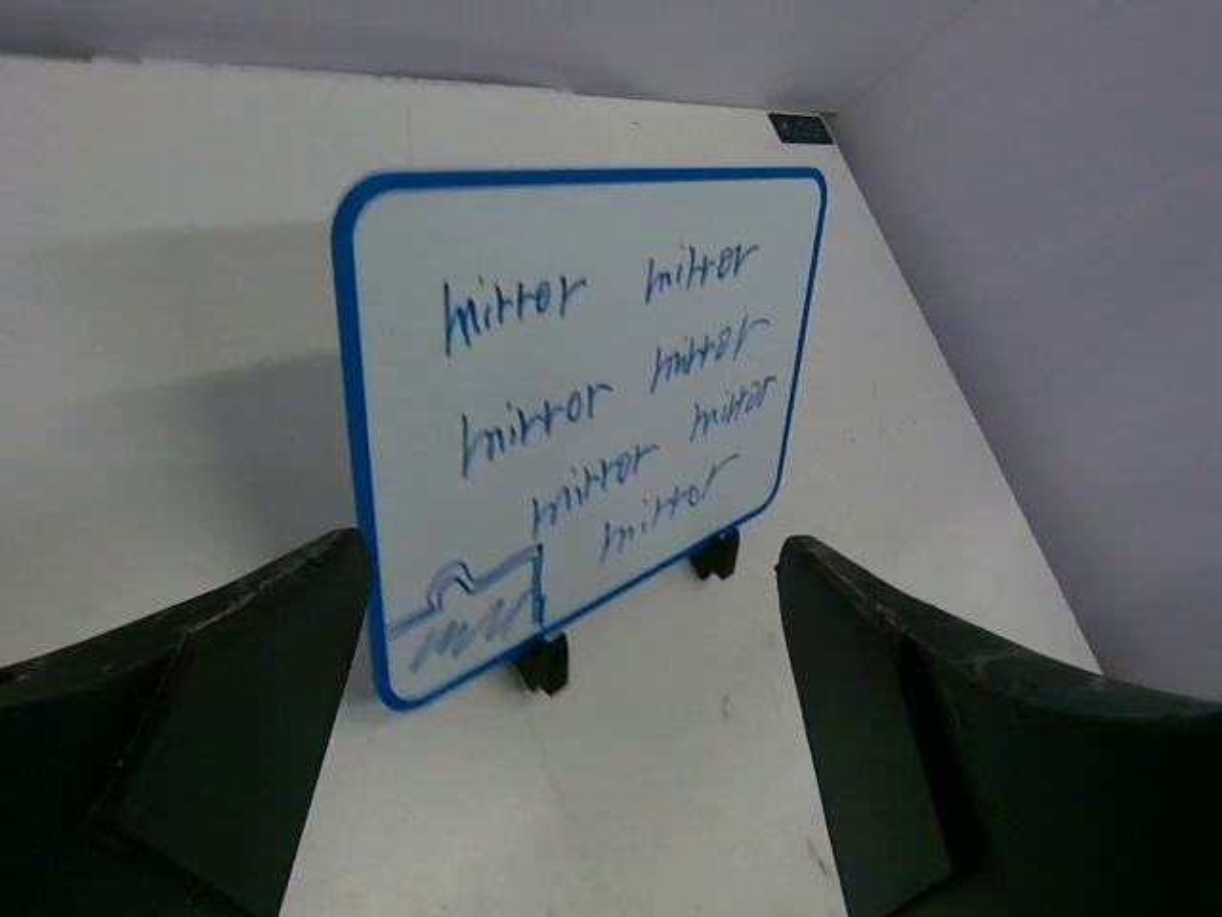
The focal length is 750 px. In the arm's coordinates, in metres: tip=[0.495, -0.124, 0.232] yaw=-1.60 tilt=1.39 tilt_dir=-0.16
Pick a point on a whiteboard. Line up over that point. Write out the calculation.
Whiteboard: pixel (583, 411)
Spot straight below the gripper: (276, 694)
Gap right in the picture ≈ 0.086 m
Gap up in the picture ≈ 0.119 m
Picture right, in the arm's axes = (cos(yaw), sin(yaw)) = (cos(-1.60), sin(-1.60)) = (-0.029, -1.000)
Picture up, in the arm's axes = (-sin(yaw), cos(yaw)) = (1.000, -0.029)
Move = gap right × picture right + gap up × picture up = 0.086 × (-0.029, -1.000) + 0.119 × (1.000, -0.029) = (0.117, -0.089) m
Target = tip + move = (0.495, -0.124) + (0.117, -0.089) = (0.612, -0.213) m
Distance to move = √(0.117² + (-0.089)²) = 0.147 m
Lined up to begin with (within 0.02 m)? 0.147 ≥ 0.02, so no
